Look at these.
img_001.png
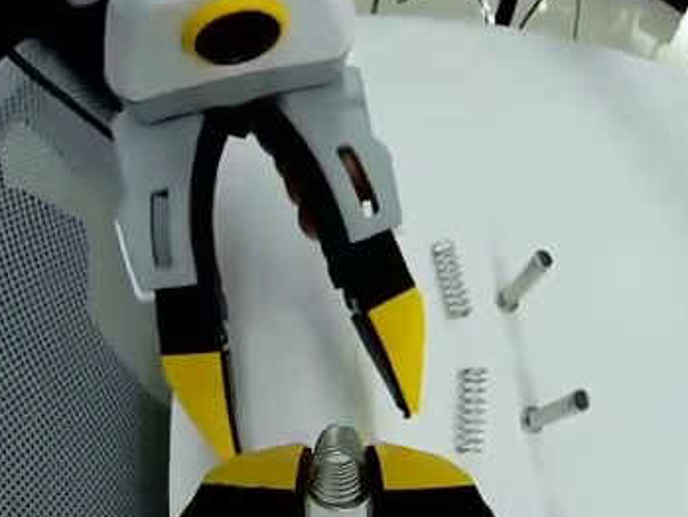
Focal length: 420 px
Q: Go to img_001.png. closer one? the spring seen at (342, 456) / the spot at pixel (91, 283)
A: the spring seen at (342, 456)
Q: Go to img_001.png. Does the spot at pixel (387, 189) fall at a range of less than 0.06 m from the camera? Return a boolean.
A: false
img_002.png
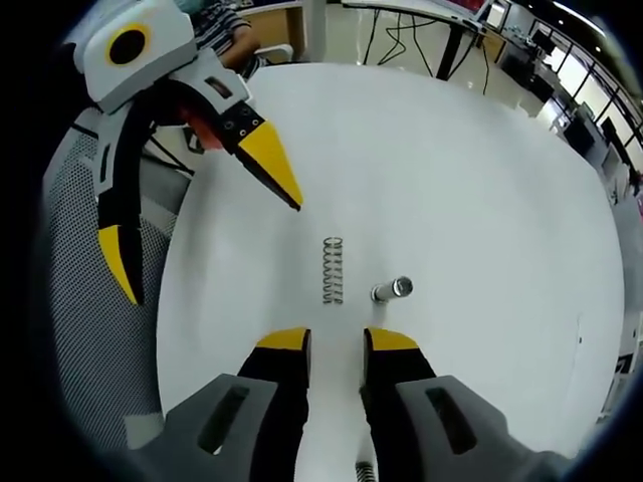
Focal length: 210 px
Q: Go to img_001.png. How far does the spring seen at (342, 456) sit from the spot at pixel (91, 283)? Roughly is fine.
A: 0.19 m
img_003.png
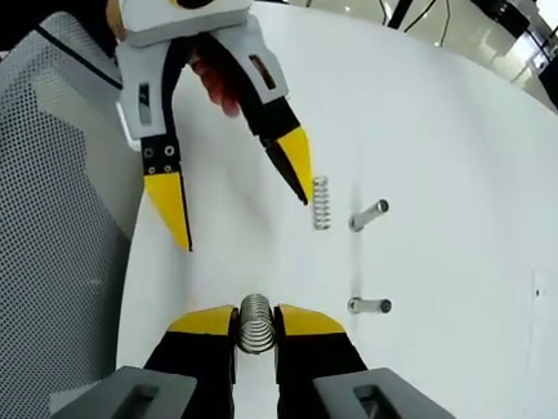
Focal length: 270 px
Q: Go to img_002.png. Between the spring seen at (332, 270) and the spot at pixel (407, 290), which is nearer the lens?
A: the spot at pixel (407, 290)
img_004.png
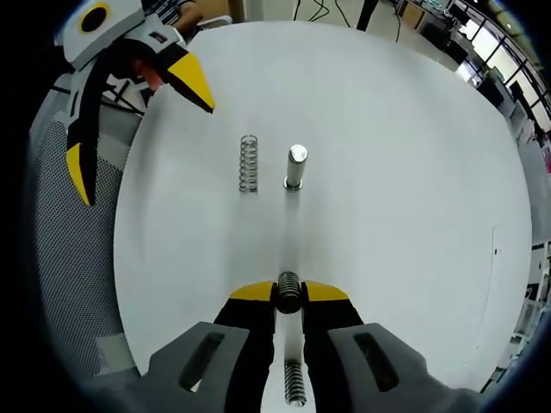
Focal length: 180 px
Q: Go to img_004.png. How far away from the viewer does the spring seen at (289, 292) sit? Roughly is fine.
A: 0.10 m
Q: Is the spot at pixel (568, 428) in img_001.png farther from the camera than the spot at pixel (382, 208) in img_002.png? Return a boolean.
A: true
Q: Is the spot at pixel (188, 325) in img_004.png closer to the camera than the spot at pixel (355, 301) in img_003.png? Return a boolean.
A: true
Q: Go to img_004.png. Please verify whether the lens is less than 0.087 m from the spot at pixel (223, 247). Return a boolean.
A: false
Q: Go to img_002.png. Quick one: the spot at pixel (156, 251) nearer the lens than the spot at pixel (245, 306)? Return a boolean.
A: false
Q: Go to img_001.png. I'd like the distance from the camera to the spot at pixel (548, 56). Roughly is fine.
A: 0.45 m
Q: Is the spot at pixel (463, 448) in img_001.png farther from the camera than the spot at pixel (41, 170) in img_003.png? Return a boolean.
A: true
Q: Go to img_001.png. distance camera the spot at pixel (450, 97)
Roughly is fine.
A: 0.38 m
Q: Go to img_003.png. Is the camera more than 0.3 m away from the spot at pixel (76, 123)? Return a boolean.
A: false
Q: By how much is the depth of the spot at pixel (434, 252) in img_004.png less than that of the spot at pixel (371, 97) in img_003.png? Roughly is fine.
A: 0.19 m
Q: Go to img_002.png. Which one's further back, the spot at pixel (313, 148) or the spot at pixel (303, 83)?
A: the spot at pixel (303, 83)
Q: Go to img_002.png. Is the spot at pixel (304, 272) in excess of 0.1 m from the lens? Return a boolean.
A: true
